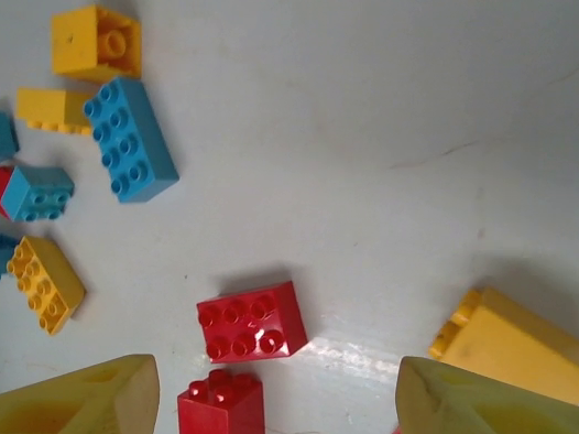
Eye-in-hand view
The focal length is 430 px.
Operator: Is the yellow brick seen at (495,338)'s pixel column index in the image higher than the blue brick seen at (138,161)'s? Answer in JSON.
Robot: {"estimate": "yes"}
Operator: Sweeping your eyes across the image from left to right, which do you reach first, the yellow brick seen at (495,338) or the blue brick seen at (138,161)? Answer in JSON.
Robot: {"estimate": "the blue brick"}
